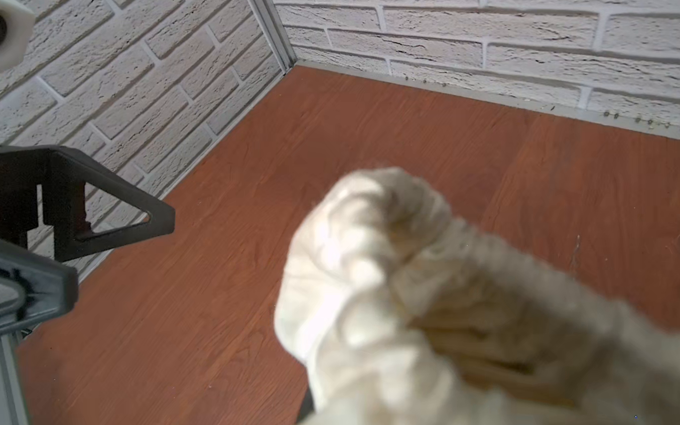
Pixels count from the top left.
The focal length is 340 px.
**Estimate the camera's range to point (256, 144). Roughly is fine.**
About 64cm

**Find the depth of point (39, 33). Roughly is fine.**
About 49cm

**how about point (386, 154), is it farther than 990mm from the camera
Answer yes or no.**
No

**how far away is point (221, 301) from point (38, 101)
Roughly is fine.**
About 42cm

